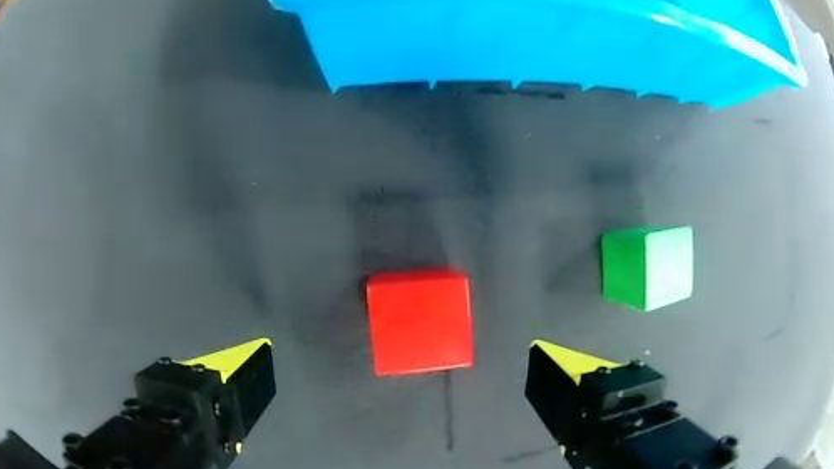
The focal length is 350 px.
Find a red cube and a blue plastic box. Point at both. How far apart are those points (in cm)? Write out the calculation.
Red cube: pixel (417, 322), depth ≈ 9.9 cm
Blue plastic box: pixel (518, 42), depth ≈ 9.2 cm
Difference in the image plane ≈ 8.8 cm
Depth difference = 9.9 - 9.2 = 0.7 cm
Total distance = √(difference in the image plane² + depth difference²) = √(8.8² + 0.7²) = 8.8 cm
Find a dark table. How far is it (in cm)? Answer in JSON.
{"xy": [101, 193], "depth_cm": 11.9}
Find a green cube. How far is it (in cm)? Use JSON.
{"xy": [647, 268], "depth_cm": 10.2}
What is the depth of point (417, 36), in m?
0.088
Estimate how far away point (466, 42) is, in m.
0.093
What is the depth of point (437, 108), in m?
0.129
